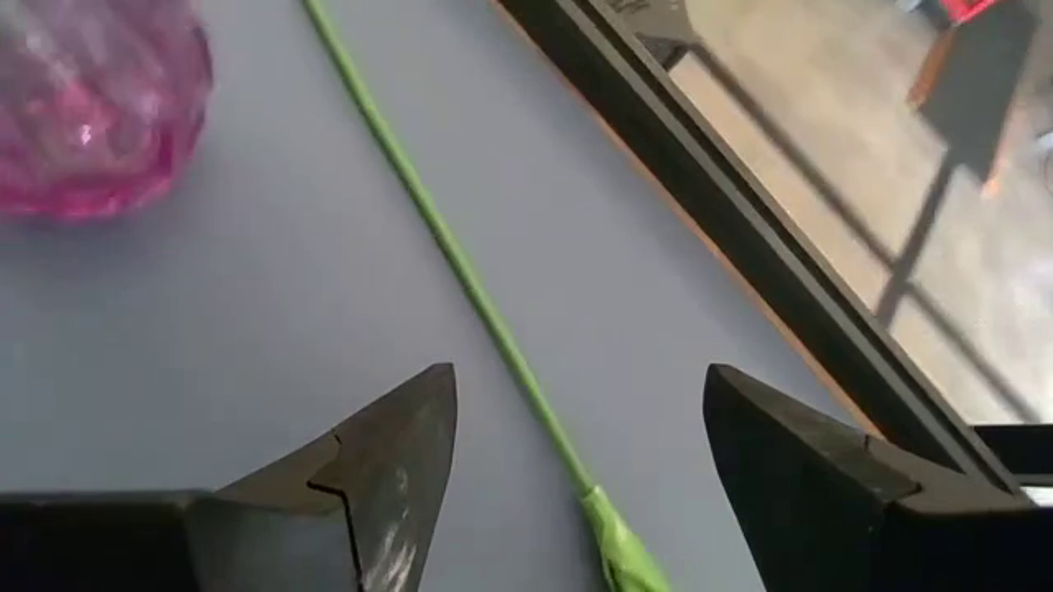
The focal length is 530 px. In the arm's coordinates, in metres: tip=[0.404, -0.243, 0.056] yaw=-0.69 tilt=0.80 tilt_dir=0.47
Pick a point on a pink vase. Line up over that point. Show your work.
Pink vase: pixel (104, 58)
Where the gripper would land: (501, 422)
Gap right in the picture ≈ -0.091 m
Gap up in the picture ≈ 0.047 m
Picture right, in the arm's axes = (cos(yaw), sin(yaw)) = (cos(-0.69), sin(-0.69)) = (0.771, -0.637)
Picture up, in the arm's axes = (-sin(yaw), cos(yaw)) = (0.637, 0.771)
Move = gap right × picture right + gap up × picture up = -0.091 × (0.771, -0.637) + 0.047 × (0.637, 0.771) = (-0.040, 0.094) m
Goal = tip + move = (0.404, -0.243) + (-0.040, 0.094) = (0.364, -0.149) m
Length of the move = √((-0.040)² + 0.094²) = 0.102 m
Lined up before moving (within 0.02 m)? 0.102 ≥ 0.02, so no
